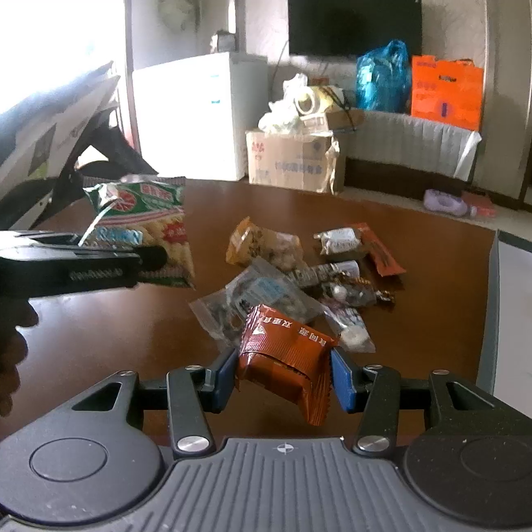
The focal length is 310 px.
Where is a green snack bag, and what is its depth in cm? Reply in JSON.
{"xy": [138, 209], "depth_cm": 23.8}
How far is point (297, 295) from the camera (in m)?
0.285
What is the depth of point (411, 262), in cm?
34.9
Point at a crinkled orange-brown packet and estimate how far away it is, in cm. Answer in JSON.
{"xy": [283, 355], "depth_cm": 12.6}
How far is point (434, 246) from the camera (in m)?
0.379
